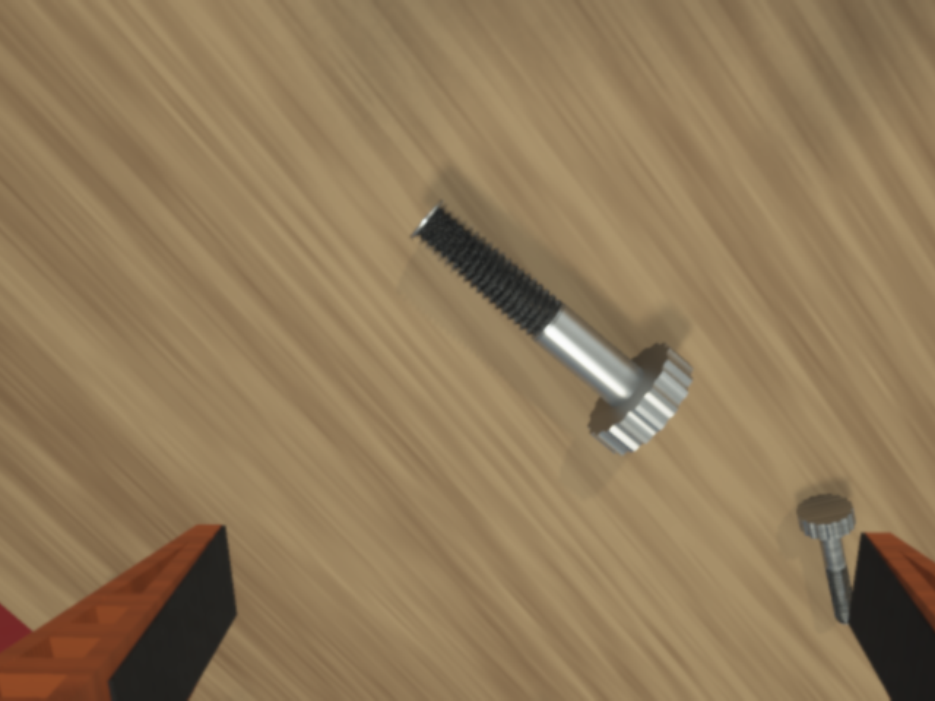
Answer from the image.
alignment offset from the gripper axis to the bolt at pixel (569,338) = right: 8 mm, up: 3 mm
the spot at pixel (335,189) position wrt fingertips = left: 68 mm, up: 45 mm, forward: 149 mm
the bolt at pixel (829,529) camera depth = 276 mm
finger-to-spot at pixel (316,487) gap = 187 mm
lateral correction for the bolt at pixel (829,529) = right: 98 mm
